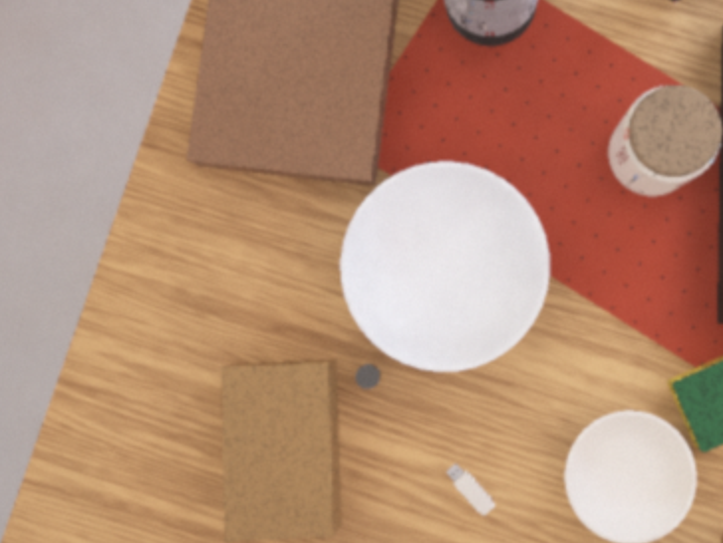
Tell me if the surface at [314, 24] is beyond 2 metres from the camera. no
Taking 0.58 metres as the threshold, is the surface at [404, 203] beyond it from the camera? yes
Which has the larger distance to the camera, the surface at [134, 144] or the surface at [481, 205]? surface at [134, 144]
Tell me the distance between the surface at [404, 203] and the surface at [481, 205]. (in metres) 0.072
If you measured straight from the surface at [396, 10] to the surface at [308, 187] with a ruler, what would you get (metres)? 0.188
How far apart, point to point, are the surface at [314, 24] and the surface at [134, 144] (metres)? 0.821
